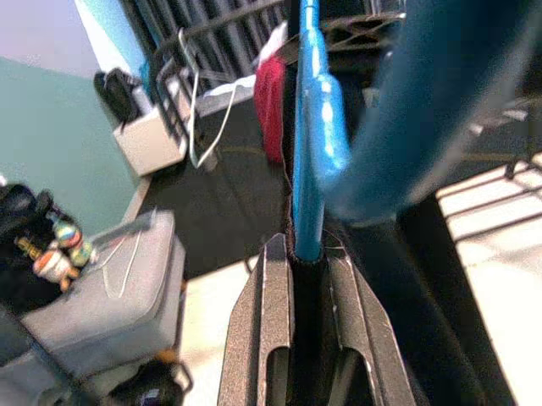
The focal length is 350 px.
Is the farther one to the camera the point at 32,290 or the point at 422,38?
the point at 32,290

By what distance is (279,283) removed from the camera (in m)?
0.074

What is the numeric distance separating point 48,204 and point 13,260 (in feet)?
0.599

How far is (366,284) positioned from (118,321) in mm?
966

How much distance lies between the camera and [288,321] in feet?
0.220

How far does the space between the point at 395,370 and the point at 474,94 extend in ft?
0.156

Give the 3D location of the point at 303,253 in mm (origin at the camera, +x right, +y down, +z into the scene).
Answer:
(7, 12, 80)

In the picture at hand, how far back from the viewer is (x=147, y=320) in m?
0.914

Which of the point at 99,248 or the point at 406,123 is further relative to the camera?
the point at 99,248

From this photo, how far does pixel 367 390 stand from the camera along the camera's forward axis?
0.060 m

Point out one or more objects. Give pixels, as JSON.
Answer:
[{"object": "blue hanger", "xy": [308, 170]}]

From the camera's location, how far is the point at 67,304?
37.87 inches

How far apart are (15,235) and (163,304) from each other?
439mm

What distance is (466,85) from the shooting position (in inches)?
1.79

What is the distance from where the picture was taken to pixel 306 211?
0.074 metres

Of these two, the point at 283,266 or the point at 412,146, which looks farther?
the point at 283,266

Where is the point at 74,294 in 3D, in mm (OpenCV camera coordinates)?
(-579, 272, 985)

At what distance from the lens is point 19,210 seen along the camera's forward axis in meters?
0.965
